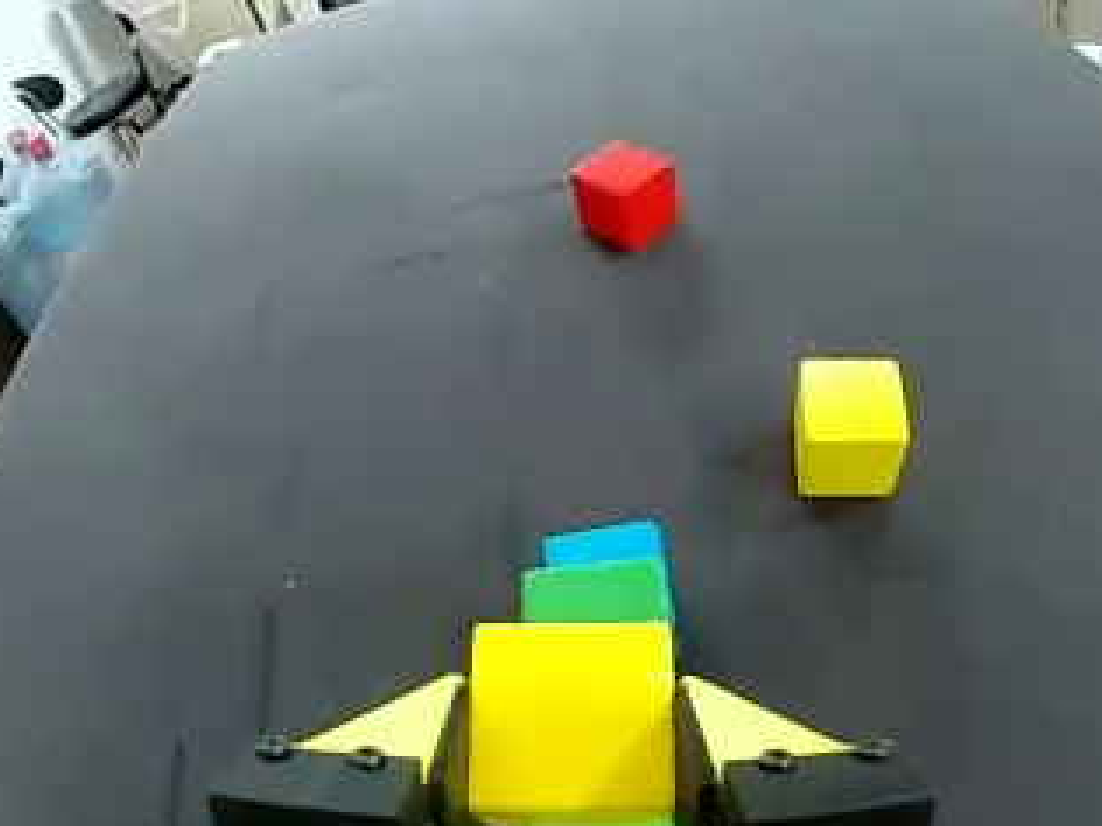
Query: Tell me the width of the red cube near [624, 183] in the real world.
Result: 40 millimetres
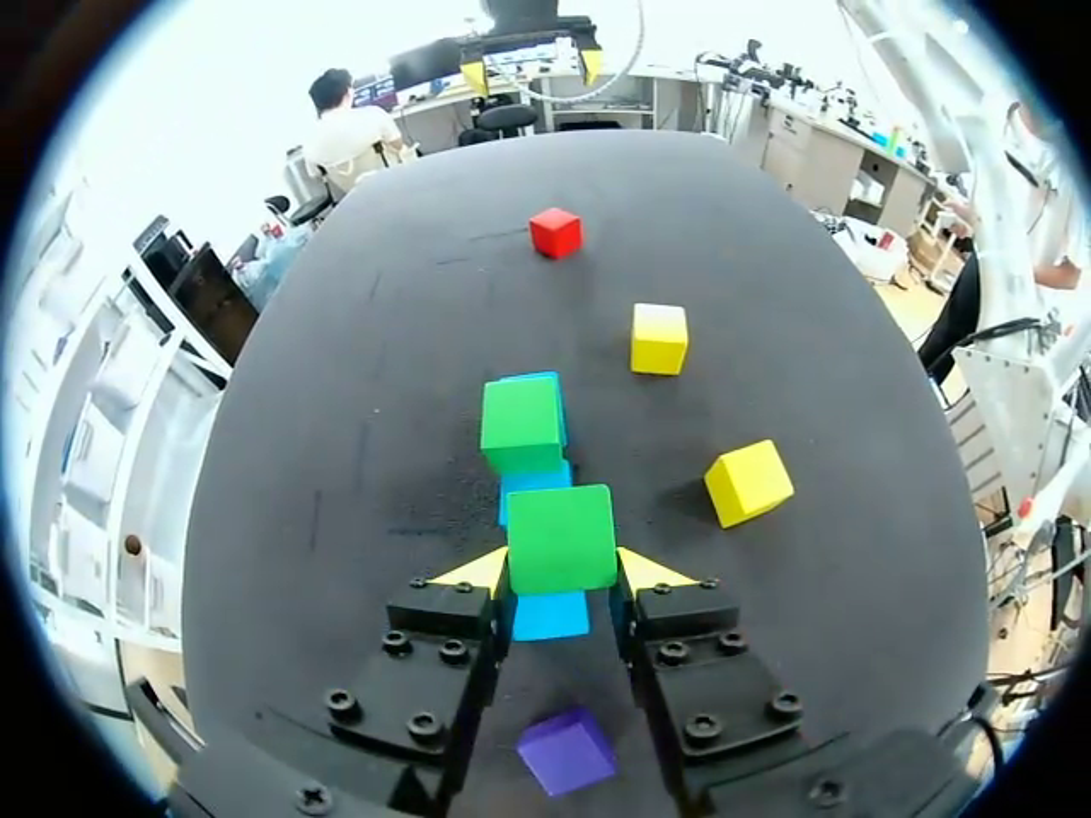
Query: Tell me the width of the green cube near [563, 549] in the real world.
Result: 30 millimetres
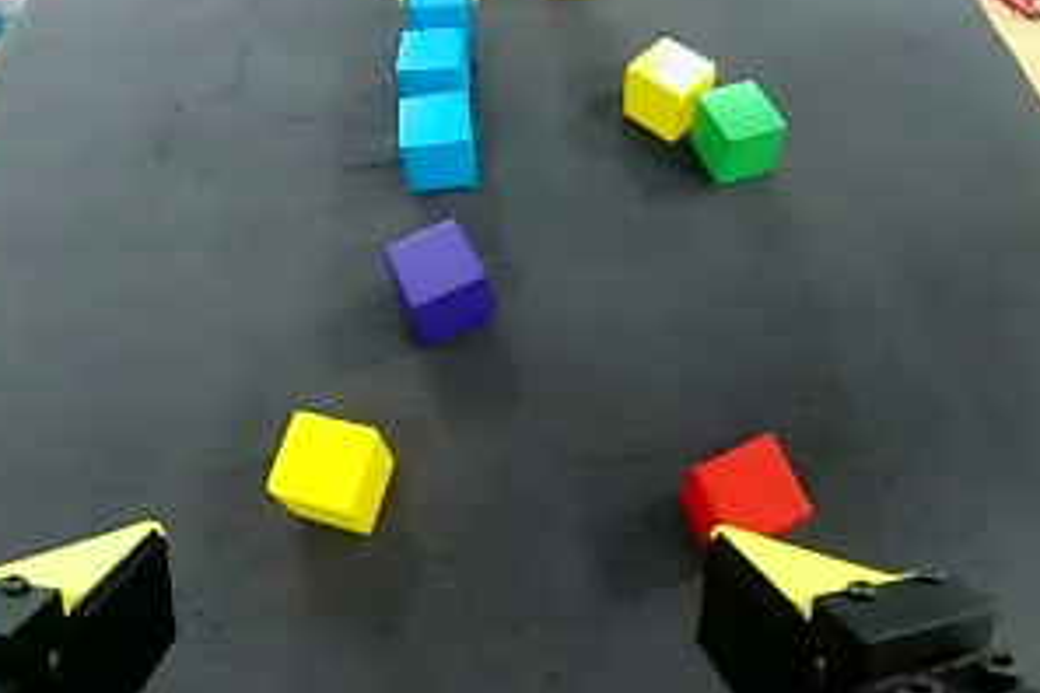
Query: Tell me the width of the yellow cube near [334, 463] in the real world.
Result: 36 millimetres
